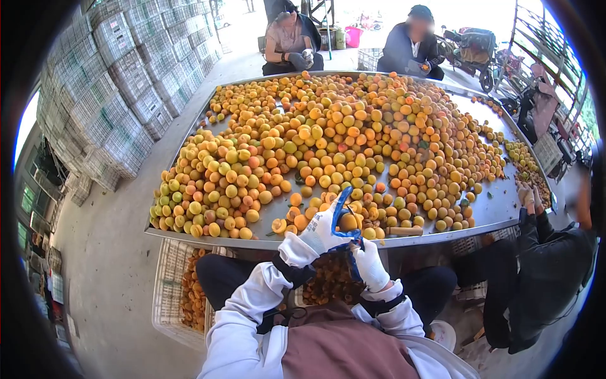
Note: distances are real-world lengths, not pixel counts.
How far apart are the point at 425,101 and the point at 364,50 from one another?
1.53 m

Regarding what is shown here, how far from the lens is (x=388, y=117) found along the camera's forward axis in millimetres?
712

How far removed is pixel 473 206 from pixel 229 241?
2.981 ft

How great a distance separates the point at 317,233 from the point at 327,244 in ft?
0.10

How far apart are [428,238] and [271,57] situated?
135.3cm

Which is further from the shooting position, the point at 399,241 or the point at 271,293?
the point at 399,241

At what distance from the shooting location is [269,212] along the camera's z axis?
0.64 m

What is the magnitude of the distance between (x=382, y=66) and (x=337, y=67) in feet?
3.23

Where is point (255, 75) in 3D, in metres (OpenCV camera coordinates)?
(-0.681, -1.398, 2.009)

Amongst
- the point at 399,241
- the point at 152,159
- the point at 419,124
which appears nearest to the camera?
the point at 399,241

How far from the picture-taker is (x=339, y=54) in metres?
2.05

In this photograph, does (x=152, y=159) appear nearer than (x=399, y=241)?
No

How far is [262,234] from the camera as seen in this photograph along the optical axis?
1.936 ft

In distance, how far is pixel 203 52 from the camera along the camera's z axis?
194.2cm

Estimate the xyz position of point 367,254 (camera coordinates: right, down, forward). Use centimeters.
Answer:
(12.1, 13.9, 38.3)

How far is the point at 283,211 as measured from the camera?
631 mm

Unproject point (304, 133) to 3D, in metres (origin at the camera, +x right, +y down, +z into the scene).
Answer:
(-0.023, -0.201, 0.688)

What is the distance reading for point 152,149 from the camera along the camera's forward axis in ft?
4.74

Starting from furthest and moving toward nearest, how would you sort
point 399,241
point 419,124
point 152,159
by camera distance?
point 152,159 → point 419,124 → point 399,241

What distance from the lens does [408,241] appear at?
0.48 meters

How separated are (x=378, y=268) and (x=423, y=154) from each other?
48.6 cm

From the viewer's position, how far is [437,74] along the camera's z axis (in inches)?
37.59
